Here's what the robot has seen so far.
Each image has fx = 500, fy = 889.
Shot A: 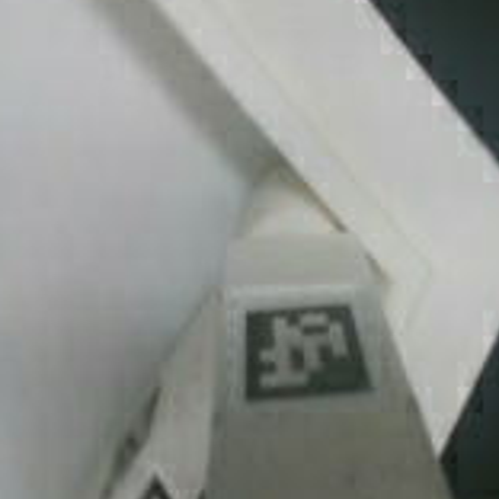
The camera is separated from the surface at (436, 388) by 12.8 centimeters.
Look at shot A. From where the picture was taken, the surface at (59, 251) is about 15.3 centimeters away.
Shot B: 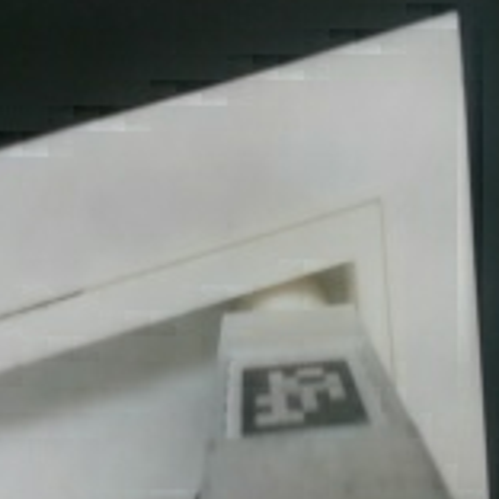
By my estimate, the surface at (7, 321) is 11.5 centimeters from the camera.
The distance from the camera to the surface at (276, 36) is 13.7 centimeters.
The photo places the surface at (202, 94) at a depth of 11.0 centimeters.
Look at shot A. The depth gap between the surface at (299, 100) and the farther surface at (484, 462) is 4.7 centimeters.
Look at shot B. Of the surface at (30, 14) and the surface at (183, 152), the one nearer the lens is the surface at (183, 152).
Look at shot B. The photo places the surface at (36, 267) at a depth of 11.4 centimeters.
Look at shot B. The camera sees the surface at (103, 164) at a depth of 11.2 centimeters.
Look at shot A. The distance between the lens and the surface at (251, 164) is 14.4 centimeters.
